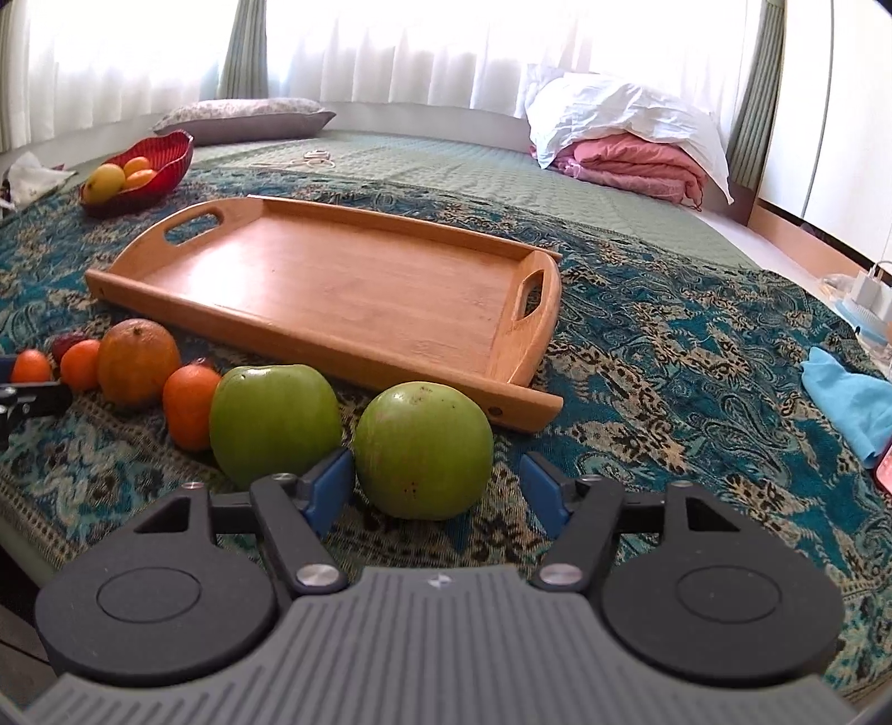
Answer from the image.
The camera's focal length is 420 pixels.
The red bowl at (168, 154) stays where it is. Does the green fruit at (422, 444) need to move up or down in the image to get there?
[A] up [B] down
A
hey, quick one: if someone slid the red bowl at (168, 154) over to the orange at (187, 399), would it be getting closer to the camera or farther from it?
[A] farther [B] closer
B
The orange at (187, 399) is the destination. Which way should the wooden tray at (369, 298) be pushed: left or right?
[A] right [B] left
B
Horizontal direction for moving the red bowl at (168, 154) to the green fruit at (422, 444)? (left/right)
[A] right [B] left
A
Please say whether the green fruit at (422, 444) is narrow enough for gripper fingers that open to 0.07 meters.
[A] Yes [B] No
A
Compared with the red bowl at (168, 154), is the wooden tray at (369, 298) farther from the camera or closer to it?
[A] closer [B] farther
A
